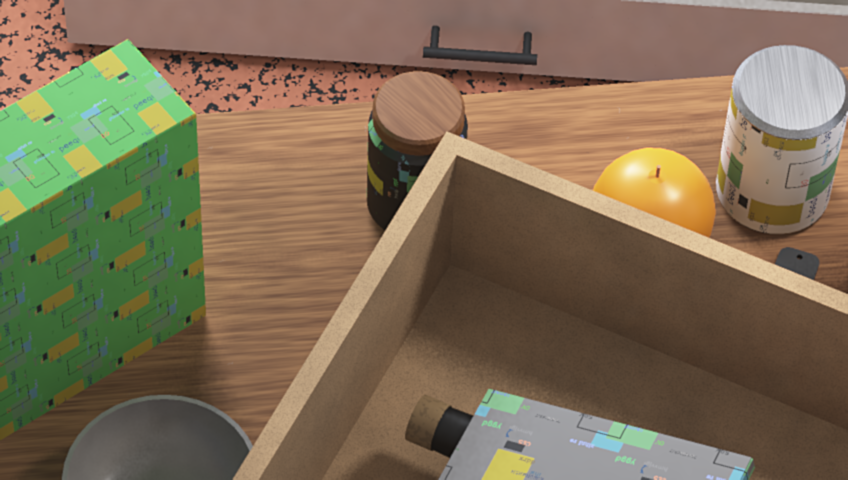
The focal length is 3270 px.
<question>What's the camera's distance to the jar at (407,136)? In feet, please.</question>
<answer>6.6ft.</answer>
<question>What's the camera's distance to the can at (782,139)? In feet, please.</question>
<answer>6.6ft.</answer>
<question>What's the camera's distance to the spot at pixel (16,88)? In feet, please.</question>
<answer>10.3ft.</answer>
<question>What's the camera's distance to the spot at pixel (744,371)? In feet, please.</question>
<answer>6.6ft.</answer>
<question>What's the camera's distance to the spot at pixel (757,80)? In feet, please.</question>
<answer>6.7ft.</answer>
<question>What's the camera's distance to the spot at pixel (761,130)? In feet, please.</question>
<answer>6.6ft.</answer>
